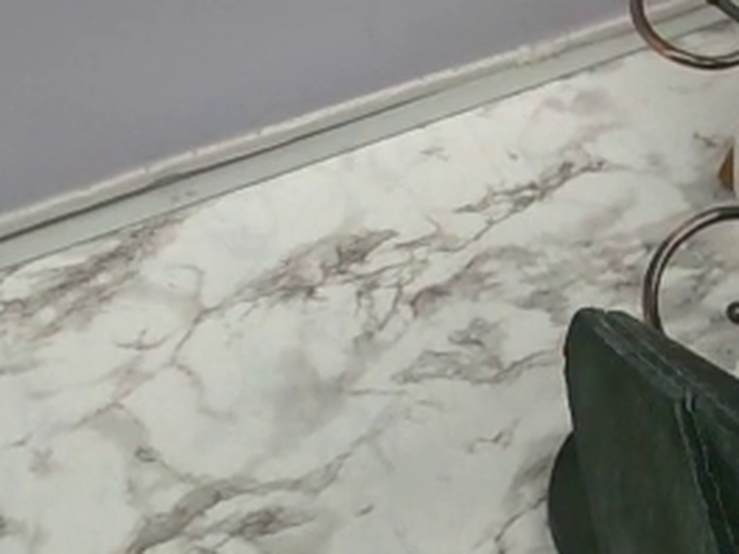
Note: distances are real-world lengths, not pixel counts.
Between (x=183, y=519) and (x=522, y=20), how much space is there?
400mm

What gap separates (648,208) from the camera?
69.1 centimetres

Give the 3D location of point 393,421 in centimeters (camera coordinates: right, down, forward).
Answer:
(1.2, 8.0, 62.9)

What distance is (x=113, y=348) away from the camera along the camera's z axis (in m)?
0.66

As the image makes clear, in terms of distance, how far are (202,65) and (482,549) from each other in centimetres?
33.1

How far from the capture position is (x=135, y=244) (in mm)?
701

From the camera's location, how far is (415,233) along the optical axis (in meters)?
0.69

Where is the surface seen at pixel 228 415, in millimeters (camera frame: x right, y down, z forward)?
(-82, 79, 637)

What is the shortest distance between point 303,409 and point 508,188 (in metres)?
0.20

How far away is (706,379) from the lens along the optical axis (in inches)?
4.57

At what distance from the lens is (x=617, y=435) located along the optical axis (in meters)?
0.13

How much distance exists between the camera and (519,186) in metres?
0.71

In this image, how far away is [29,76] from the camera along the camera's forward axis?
631 mm

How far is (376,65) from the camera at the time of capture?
73.7 centimetres

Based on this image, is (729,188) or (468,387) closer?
(468,387)

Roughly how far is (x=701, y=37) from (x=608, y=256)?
194mm

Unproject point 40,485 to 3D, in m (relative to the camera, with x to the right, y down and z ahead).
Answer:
(-0.187, 0.118, 0.621)

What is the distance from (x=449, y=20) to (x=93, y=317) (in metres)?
0.30

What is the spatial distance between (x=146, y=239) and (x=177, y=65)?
0.11 m

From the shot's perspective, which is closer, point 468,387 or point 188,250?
point 468,387

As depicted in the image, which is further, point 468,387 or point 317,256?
point 317,256
